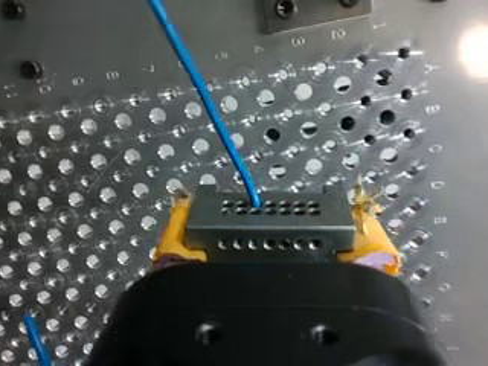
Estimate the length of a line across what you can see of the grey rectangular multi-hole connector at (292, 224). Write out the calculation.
True size ≈ 4.1 cm
Opposite edges: (188, 224), (353, 224)
Size in the image = 353 − 188 = 165 px
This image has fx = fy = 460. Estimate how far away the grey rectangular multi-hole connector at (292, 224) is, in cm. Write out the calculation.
Distance from the camera = focal length × true size ÷ size in the image = 460 × 4.1 ÷ 165 = 11.4 cm
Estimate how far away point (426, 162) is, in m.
0.241
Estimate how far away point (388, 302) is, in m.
0.079
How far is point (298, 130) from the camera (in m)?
0.244
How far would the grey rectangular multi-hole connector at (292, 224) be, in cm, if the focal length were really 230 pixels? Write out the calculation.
Distance from the camera = focal length × true size ÷ size in the image = 230 × 4.1 ÷ 165 = 5.7 cm
